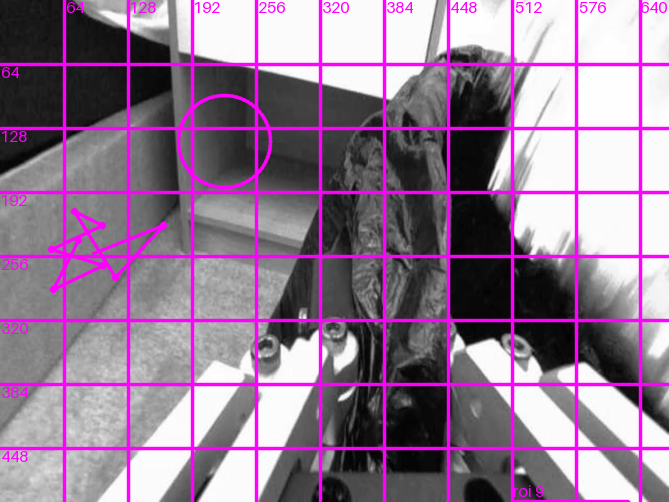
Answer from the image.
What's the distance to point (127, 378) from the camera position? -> 44.3 centimeters.
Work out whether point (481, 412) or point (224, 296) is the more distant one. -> Point (224, 296).
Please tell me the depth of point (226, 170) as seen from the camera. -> 75.1 centimeters.
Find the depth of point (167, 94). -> 66.9 centimeters.
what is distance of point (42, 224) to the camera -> 39.9 centimeters.
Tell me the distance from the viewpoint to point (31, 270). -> 38.9 centimeters.
